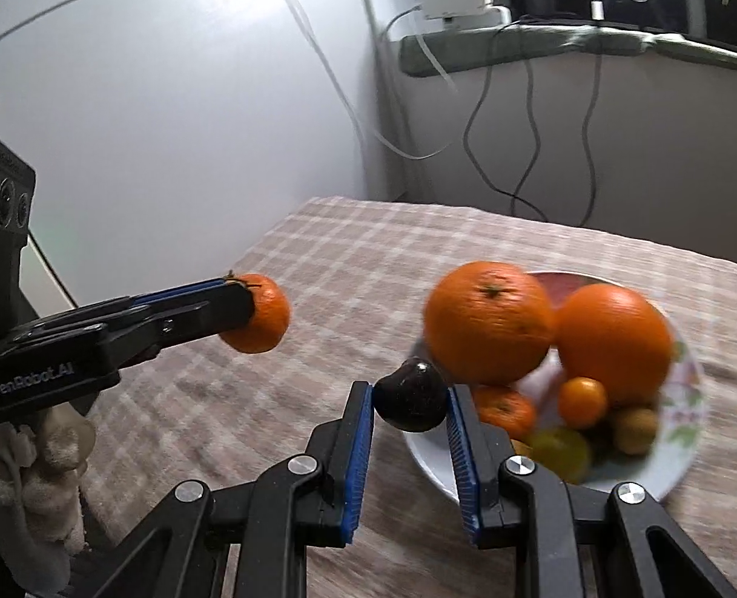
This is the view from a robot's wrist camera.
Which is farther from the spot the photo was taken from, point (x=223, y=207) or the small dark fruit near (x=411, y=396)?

Point (x=223, y=207) is further.

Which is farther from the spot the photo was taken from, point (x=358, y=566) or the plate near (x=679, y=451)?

Point (x=358, y=566) is further.

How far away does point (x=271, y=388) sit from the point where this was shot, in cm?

About 26.8 centimeters.

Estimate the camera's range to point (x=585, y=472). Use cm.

Maybe 14.1 centimeters.

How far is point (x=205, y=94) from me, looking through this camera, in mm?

Around 376 millimeters.

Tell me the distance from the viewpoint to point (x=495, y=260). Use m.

I'd estimate 0.318 meters.

